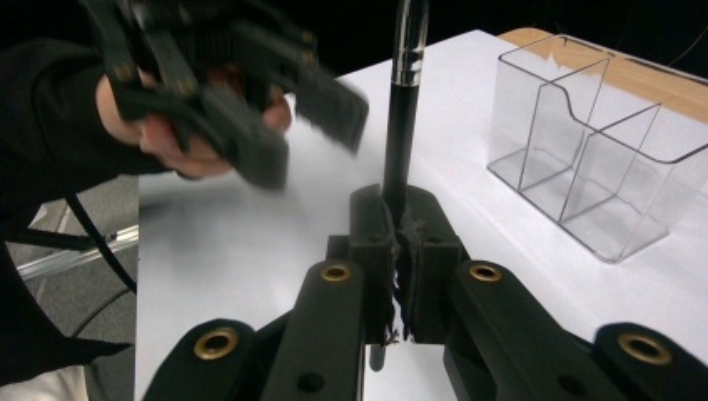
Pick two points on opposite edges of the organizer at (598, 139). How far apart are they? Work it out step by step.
Real size: about 12.1 cm
Edges: (567, 231), (623, 56)
Apparent size = sqrt((623 - 567)^2 + (231 - 56)^2) = 184 px
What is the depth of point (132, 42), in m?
0.157
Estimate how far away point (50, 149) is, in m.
0.239
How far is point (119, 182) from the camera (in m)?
1.590
